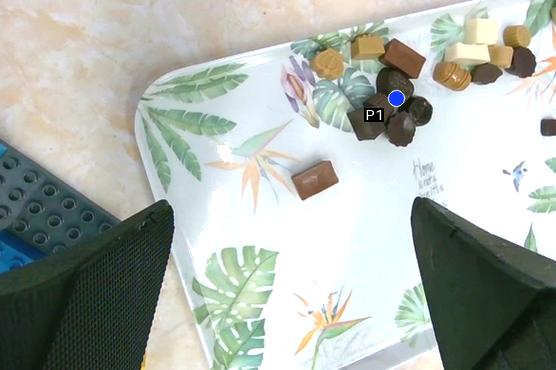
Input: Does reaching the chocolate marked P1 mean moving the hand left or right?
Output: right
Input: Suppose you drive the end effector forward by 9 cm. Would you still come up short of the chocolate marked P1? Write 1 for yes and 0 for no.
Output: 1
